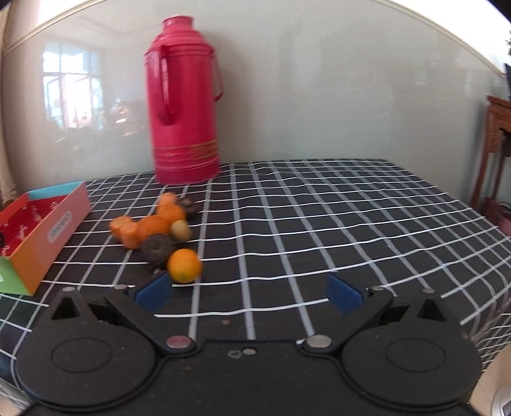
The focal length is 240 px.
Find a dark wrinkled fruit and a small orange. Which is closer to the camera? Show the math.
Dark wrinkled fruit: at (156, 247), depth ≈ 23.1 cm
Small orange: at (183, 265), depth ≈ 20.6 cm
Compare the depths: 20.6 < 23.1
Closer: small orange
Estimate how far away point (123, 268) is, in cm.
23.4
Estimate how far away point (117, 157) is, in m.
0.551
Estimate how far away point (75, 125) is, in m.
0.490
